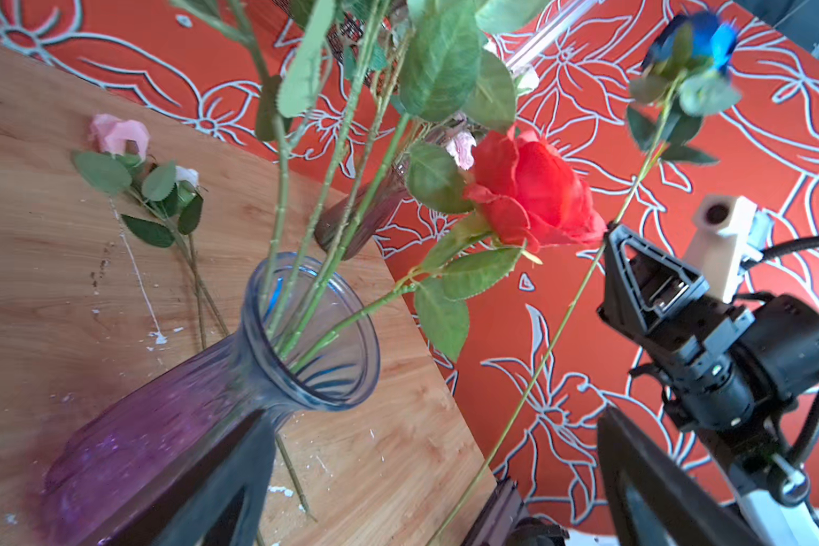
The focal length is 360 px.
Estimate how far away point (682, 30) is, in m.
0.29
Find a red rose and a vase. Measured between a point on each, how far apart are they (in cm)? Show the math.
Red rose: at (530, 196), depth ≈ 18.1 cm
Vase: at (152, 435), depth ≈ 21.8 cm
Difference in the image plane ≈ 25.6 cm
Depth difference = 21.8 - 18.1 = 3.7 cm
Straight-line distance = √(difference in the image plane² + depth difference²) = √(25.6² + 3.7²) = 25.9 cm
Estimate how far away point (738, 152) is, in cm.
69.9
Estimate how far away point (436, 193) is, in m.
0.21
